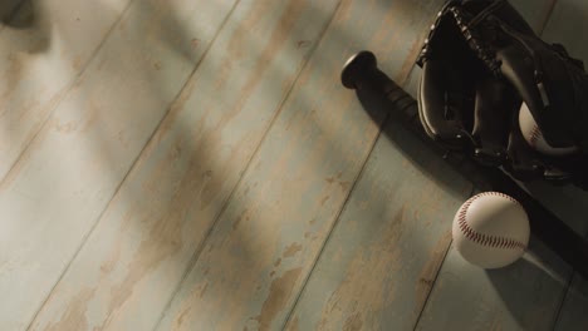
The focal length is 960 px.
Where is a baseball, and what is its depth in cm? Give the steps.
Location: (491, 230)
Endpoints: (454, 238), (528, 221)
Apparent span = sqrt((528 - 454)^2 + (238 - 221)^2) = 76 px
True span: about 7.3 cm
Depth = focal length * true span / apparent span = 960 * 7.3 / 76 = 92.2 cm
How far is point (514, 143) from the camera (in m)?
0.951
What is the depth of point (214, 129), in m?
1.087
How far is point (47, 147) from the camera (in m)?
1.099
